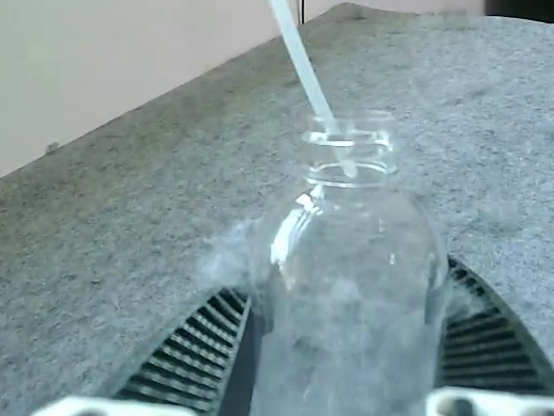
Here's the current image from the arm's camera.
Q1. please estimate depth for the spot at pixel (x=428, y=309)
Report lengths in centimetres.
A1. 10.2

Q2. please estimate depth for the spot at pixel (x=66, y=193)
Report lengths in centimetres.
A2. 41.5

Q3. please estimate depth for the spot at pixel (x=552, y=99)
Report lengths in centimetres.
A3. 40.4

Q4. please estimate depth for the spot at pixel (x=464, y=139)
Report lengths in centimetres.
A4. 37.8

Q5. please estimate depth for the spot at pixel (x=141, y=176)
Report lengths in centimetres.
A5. 41.7

